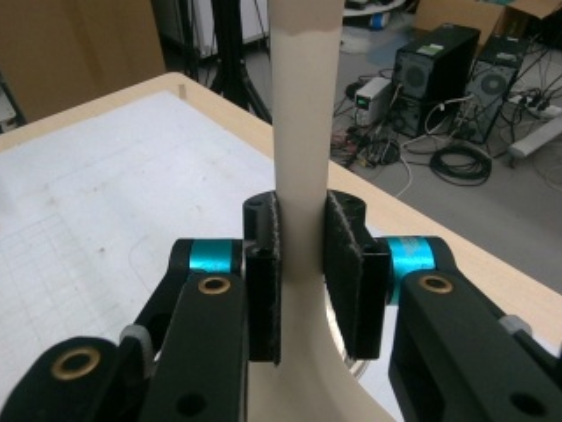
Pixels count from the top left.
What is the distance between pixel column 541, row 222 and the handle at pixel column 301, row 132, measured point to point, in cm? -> approx. 149.7 cm
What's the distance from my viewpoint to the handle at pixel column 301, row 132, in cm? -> approx. 9.5 cm
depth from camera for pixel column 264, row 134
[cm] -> approx. 58.3 cm
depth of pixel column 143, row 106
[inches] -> approx. 25.7 in
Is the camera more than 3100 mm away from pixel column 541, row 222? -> nope
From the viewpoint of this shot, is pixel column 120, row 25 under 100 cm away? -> nope
